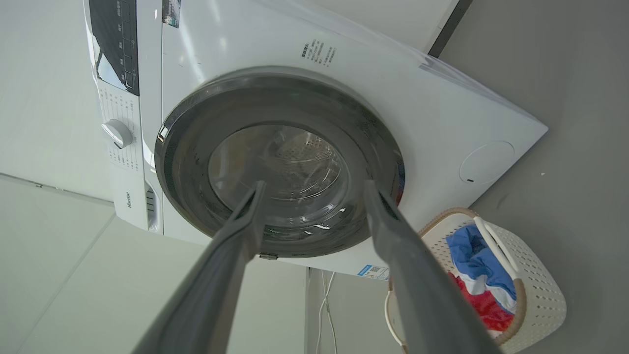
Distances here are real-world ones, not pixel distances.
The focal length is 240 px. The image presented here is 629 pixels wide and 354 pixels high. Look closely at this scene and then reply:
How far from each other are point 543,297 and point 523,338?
0.071m

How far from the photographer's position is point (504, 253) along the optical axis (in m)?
0.361

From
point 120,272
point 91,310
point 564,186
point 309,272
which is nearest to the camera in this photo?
point 564,186

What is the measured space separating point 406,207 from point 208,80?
1.599 ft

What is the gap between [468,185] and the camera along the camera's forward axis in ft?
1.757

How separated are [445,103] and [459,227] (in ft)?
0.853

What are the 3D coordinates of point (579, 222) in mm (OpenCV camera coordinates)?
(457, 82, 392)

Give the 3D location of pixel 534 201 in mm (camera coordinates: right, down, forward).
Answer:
(446, 55, 471)

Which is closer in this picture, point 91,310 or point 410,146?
point 410,146

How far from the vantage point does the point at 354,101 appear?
1.173ft

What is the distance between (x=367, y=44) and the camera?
35.6 centimetres

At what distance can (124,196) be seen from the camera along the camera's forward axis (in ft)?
1.946

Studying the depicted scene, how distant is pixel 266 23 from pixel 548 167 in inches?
22.87

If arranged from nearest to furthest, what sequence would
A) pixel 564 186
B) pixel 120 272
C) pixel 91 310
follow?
pixel 564 186, pixel 91 310, pixel 120 272

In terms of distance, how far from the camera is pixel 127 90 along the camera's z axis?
0.411 meters

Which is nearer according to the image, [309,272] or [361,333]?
[361,333]

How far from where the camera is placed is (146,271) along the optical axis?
3.559 feet

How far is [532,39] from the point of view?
55.6 centimetres

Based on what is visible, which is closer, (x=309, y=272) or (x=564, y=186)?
(x=564, y=186)

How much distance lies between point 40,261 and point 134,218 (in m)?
0.760

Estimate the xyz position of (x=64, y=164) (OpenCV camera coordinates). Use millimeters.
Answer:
(-1367, -56, 1294)

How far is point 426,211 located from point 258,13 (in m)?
0.532

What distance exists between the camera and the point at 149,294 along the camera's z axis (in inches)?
39.98
